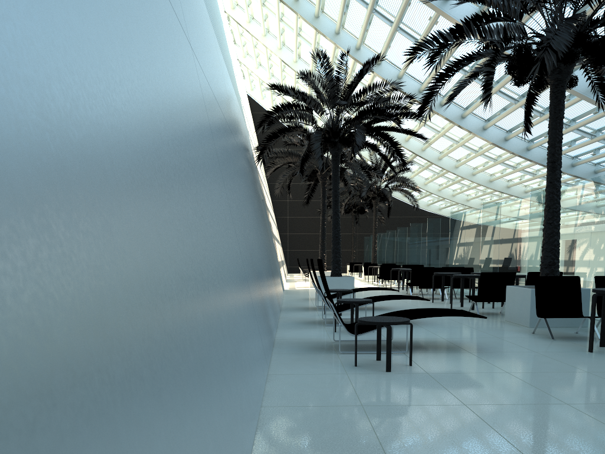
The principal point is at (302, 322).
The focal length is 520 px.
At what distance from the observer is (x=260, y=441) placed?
10.8ft

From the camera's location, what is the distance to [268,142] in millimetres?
14878

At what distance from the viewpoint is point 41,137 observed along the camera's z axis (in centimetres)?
117

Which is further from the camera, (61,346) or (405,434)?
(405,434)

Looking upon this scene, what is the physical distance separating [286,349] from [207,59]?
3958 mm

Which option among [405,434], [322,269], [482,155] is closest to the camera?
[405,434]

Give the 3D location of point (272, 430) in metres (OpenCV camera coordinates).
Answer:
(-0.21, 0.73, 3.51)

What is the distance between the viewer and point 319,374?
519cm

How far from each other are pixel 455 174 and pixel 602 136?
32.0 feet

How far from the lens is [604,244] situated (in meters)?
9.36

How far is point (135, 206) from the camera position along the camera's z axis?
5.90ft

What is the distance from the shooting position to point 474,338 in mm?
7476

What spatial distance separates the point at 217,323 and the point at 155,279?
3.59 feet

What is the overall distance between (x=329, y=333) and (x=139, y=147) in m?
6.15

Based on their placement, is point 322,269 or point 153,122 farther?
point 322,269

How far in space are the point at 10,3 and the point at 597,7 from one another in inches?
363

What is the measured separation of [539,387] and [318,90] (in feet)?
34.6

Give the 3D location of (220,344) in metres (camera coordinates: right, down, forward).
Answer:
(-0.46, 0.12, 2.88)

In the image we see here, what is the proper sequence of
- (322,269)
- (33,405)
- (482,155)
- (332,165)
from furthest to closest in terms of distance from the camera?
1. (482,155)
2. (332,165)
3. (322,269)
4. (33,405)

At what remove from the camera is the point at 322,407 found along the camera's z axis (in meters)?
4.04

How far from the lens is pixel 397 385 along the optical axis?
4.73 metres

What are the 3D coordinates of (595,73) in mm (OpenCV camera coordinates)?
(5613, -4789, 9876)

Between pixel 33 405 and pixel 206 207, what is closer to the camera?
pixel 33 405
